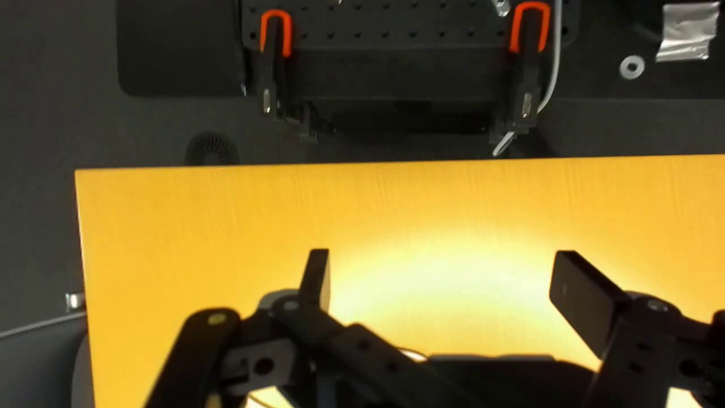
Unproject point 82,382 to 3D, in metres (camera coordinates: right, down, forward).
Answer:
(-0.434, 0.271, 0.641)

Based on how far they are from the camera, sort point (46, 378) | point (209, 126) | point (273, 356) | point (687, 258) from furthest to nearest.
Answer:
point (209, 126) > point (46, 378) > point (687, 258) > point (273, 356)

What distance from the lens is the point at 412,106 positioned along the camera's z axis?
1.442 ft

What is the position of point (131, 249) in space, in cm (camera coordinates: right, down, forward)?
(-30.3, 5.6, 54.2)

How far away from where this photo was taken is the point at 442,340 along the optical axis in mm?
493

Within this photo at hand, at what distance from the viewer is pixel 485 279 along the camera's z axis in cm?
47.7

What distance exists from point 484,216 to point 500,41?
7.52 inches

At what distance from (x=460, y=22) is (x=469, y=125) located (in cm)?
14.6

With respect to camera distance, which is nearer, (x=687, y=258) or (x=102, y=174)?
(x=687, y=258)

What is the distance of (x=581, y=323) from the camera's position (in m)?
0.140

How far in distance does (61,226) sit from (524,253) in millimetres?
1842

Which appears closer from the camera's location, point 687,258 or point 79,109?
point 687,258

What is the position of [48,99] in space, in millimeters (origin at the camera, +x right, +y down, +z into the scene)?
(-1230, -416, 1619)

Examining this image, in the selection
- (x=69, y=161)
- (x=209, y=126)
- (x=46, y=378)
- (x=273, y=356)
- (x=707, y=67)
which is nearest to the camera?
(x=273, y=356)

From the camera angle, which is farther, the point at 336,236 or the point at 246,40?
the point at 336,236

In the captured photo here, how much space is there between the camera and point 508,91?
37.4 centimetres

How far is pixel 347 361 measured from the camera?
0.086 metres

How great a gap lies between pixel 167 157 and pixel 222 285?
1195 millimetres

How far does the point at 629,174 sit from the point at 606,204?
0.039 m

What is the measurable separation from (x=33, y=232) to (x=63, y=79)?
635 millimetres

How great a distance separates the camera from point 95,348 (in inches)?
22.26

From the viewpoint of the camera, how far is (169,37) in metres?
0.422

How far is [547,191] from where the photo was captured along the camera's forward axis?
18.04 inches
